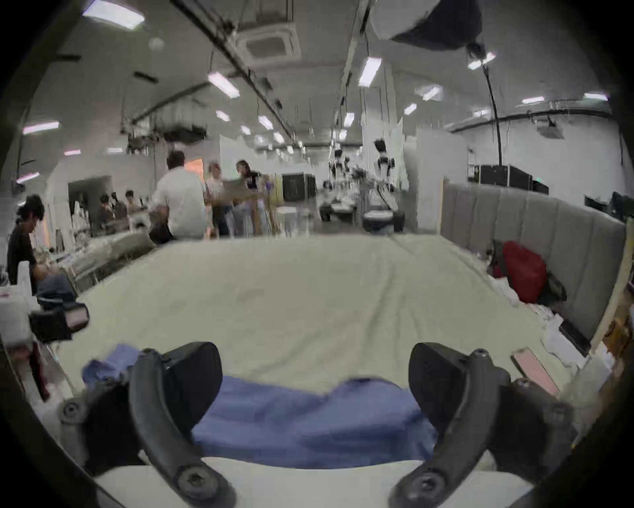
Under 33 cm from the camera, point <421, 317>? no
